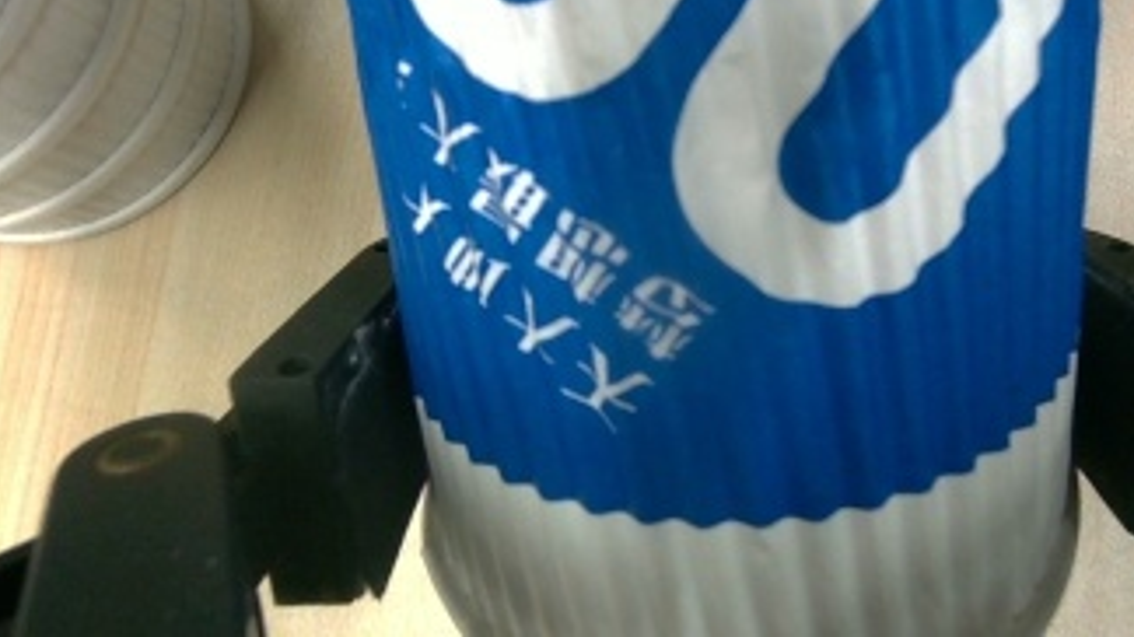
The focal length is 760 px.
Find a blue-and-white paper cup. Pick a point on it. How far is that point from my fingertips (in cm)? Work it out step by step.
Where the fingertips would meet: at (733, 267), depth ≈ 11.4 cm
Blue-and-white paper cup: at (722, 12), depth ≈ 3.9 cm
Ahead = object depth − fingertip depth = 3.9 − 11.4 = -7.5 cm
Right of the fingertips ≈ -0.7 cm
Down from the fingertips ≈ -1.8 cm
Distance = √(ahead² + right² + down²) = √((-7.5)² + (-0.7)² + (-1.8)²) = 7.7 cm
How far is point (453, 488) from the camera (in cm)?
6.0
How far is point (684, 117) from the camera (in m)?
0.041
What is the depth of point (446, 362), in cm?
5.4
